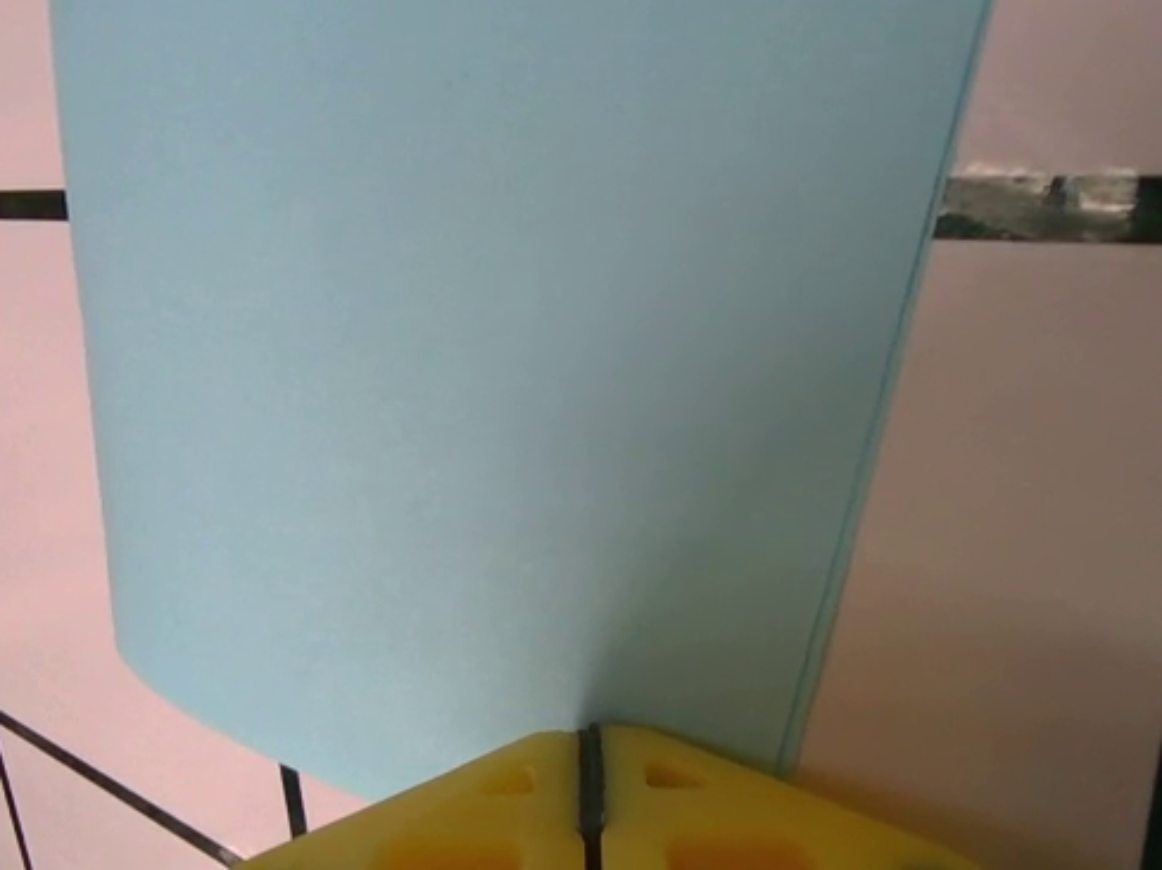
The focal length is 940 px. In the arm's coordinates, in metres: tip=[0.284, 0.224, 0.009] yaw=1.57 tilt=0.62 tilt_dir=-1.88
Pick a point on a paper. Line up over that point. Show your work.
Paper: pixel (507, 281)
Going straight down, the gripper lands at: (602, 772)
Error right in the image ≈ -0.008 m
Error up in the image ≈ 0.049 m
Image right, in the arm's axes = (cos(yaw), sin(yaw)) = (cos(1.57), sin(1.57)) = (0.001, 1.000)
Image up, in the arm's axes = (-sin(yaw), cos(yaw)) = (-1.000, 0.001)
Move = error right × image right + error up × image up = -0.008 × (0.001, 1.000) + 0.049 × (-1.000, 0.001) = (-0.049, -0.008) m
New position = tip + move = (0.284, 0.224) + (-0.049, -0.008) = (0.235, 0.216) m
Length of the move = √((-0.049)² + (-0.008)²) = 0.050 m
Lined up already (within 0.02 m)? 0.050 ≥ 0.02, so no
